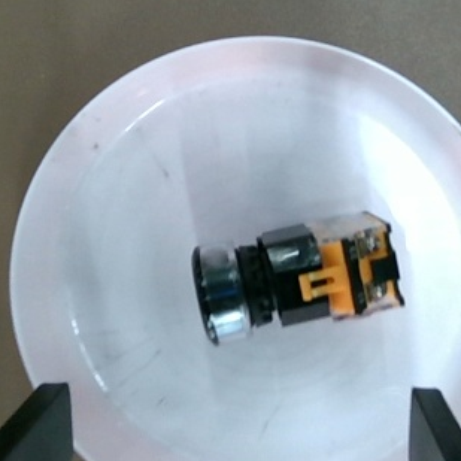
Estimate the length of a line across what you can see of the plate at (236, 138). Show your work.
True span ≈ 18.8 cm
Opposite edges: (83, 454), (448, 113)
Span in the image = √((448 - 83)² + (454 - 113)²) = 500 px
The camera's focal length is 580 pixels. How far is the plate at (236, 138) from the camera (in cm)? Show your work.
Depth = focal length × true span / span in the image = 580 × 18.8 / 500 = 21.8 cm
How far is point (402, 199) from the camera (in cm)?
21.5
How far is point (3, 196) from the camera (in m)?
0.227
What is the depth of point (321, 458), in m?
0.229
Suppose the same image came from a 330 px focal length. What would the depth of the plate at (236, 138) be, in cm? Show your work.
Depth = focal length × true span / span in the image = 330 × 18.8 / 500 = 12.4 cm
